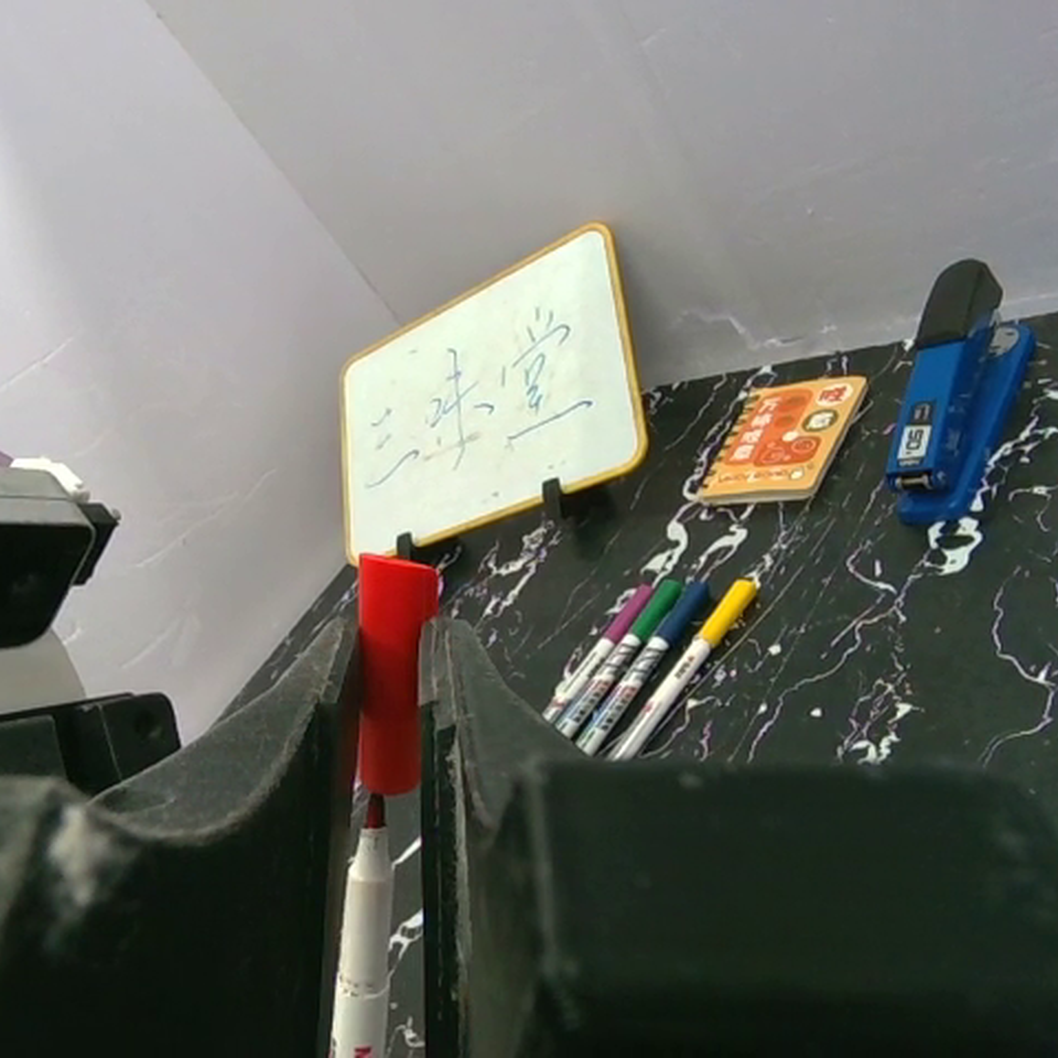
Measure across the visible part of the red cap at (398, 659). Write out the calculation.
Physical size ≈ 3.8 cm
Opposite edges: (398, 560), (398, 794)
Size in pixels = 794 - 560 = 234 px
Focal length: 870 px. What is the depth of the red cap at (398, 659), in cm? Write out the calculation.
Depth = focal length · physical size / size in pixels = 870 · 3.8 / 234 = 14.1 cm
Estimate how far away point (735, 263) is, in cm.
62.2
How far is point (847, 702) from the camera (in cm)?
38.2
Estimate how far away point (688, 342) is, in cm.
69.2
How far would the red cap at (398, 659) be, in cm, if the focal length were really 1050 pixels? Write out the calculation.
Depth = focal length · physical size / size in pixels = 1050 · 3.8 / 234 = 17.1 cm
